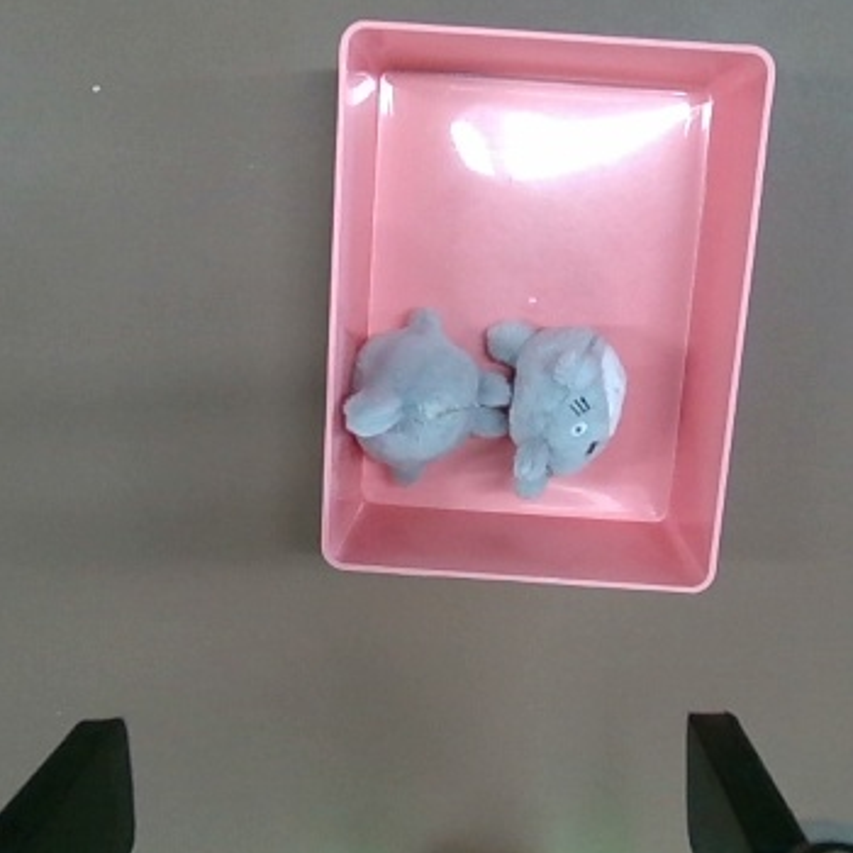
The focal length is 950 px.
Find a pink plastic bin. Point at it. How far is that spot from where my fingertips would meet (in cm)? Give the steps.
Where the fingertips would meet: at (409, 732), depth ≈ 16.4 cm
Pink plastic bin: at (739, 310), depth ≈ 54.5 cm
Forward = object depth − fingertip depth = 54.5 − 16.4 = 38.1 cm
Right of the fingertips ≈ 16.6 cm
Down from the fingertips ≈ -10.5 cm
Total distance = √(forward² + right² + down²) = √(38.1² + 16.6² + (-10.5)²) = 42.9 cm
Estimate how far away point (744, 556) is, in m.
0.677
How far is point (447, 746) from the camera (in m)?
0.712
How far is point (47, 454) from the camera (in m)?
0.674
